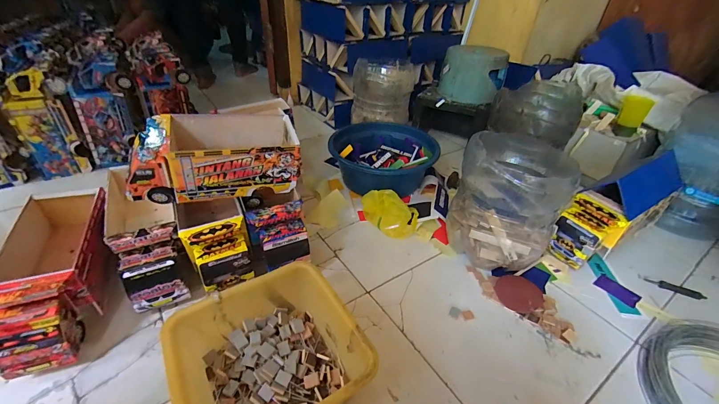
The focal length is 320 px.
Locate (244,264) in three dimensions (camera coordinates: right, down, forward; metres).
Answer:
(-0.241, 0.130, 0.667)

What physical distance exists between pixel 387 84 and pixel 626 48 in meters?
0.98

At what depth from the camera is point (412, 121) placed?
4.228ft

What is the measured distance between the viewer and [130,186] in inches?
24.57

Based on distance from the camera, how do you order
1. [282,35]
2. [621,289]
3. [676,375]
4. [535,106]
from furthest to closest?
[282,35] > [535,106] > [621,289] > [676,375]

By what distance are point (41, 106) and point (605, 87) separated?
5.767ft

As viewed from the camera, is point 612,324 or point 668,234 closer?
point 612,324

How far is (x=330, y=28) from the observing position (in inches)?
50.00

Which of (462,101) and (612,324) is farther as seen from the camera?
(462,101)

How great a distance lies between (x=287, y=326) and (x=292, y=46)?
1.28 metres

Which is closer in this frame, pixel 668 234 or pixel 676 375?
pixel 676 375

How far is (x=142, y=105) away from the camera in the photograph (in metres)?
1.06

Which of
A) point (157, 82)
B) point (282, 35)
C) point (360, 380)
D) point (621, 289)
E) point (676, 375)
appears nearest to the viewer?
point (360, 380)

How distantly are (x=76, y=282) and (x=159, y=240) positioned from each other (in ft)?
0.46

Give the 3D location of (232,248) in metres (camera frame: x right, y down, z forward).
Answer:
(-0.261, 0.095, 0.658)

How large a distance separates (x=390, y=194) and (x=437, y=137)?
0.55 metres

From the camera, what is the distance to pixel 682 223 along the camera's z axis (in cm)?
94.2

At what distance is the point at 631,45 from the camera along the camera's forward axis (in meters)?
1.29

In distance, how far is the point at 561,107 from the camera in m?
0.88

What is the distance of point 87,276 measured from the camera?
602mm

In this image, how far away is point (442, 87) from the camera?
123.3 centimetres

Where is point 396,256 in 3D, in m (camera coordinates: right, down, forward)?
(0.095, 0.141, 0.826)

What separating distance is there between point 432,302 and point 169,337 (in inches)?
19.89
